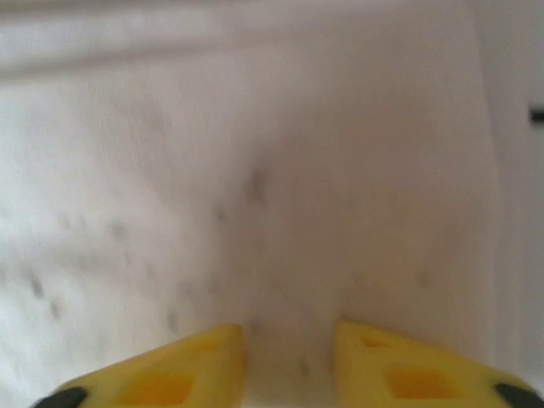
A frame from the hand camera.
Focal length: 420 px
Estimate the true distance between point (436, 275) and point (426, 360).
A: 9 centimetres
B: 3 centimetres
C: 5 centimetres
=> B
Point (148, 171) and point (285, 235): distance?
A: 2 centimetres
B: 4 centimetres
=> B
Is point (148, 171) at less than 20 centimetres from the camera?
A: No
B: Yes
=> B
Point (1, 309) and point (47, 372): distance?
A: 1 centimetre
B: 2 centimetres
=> B
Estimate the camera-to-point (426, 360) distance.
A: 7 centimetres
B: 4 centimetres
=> A
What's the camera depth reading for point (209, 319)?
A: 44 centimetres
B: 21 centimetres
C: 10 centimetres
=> C
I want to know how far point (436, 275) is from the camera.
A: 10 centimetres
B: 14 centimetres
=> A
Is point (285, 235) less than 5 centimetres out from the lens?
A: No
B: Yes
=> A
